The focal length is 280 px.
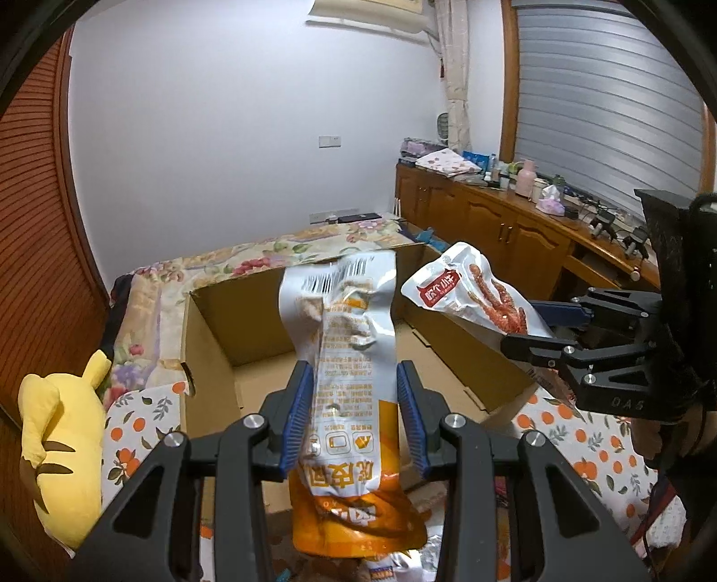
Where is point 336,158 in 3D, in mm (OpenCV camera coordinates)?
(-153, -1029, 1869)

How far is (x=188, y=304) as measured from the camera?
238 mm

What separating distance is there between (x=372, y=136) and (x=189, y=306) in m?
2.079

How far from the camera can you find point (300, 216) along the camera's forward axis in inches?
79.21

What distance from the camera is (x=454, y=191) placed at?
1.604m

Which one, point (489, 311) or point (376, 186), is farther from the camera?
point (376, 186)

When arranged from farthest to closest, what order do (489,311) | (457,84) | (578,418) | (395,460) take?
(457,84)
(578,418)
(489,311)
(395,460)

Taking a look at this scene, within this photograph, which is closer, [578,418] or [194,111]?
[578,418]

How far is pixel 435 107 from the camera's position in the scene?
189.4 centimetres

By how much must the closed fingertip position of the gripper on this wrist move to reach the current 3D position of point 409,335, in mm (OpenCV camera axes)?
(75, 21, 256)

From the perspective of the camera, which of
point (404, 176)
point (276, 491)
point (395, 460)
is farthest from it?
point (404, 176)

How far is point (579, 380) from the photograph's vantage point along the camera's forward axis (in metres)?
0.105

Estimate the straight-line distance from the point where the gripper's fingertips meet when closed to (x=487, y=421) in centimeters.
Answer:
10.5

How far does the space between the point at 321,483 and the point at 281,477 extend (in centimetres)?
3.2

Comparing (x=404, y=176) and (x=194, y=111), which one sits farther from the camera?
(x=404, y=176)

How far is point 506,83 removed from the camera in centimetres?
122.6

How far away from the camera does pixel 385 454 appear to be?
97mm

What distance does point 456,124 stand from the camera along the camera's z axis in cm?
163.3

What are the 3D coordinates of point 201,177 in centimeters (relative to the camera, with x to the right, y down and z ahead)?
(-104.2, -80.3, 151.5)

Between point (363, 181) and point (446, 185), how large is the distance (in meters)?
0.700

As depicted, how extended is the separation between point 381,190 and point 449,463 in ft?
7.613

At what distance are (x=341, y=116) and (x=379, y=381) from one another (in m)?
2.077

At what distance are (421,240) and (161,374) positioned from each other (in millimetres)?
1703

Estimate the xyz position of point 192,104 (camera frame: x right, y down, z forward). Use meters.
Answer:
(-1.049, -1.234, 1.200)

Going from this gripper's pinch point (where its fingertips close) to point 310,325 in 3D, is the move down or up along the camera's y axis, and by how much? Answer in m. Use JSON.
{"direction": "up", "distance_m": 0.021}

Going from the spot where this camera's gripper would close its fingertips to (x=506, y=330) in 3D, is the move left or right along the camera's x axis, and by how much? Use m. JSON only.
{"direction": "right", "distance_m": 0.100}

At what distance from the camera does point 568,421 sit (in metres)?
0.251
